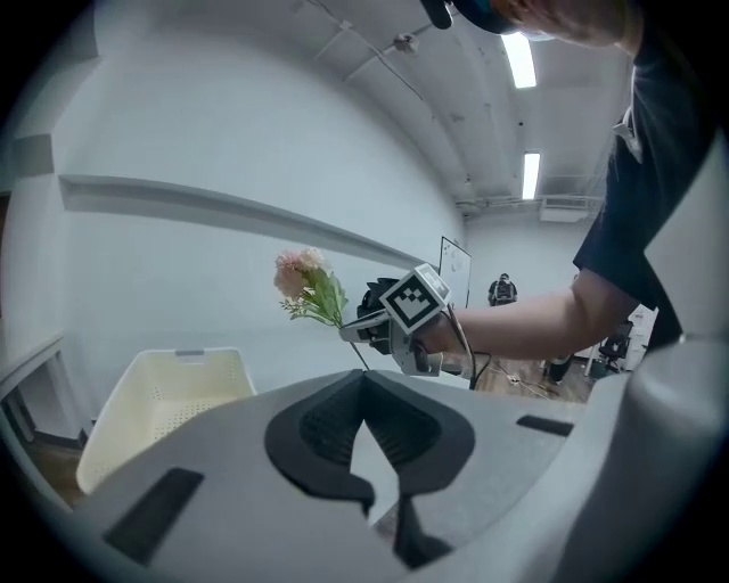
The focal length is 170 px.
1. Give me the direct distance from the flowers at (x=305, y=279) to the spot at pixel (x=227, y=172). Use centimetres. No need to be exact. Write numbers in words.
ninety-six centimetres
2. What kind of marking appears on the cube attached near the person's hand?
The cube bears a black and white square marker with a blocky pattern.
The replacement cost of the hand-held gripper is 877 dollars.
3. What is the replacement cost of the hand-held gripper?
The replacement cost of the hand-held gripper is 877 dollars.
4. Which is at less depth: the spot at pixel (x=504, y=261) or the spot at pixel (x=284, y=236)?
the spot at pixel (x=284, y=236)
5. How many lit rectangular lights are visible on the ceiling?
Two lit rectangular lights are visible on the ceiling.
6. From the camera, how far is the flowers at (x=305, y=279)? Use centimetres. No need to be exact. Write numbers in words.
twenty-seven centimetres
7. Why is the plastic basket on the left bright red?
It is not red; it is cream-coloured.
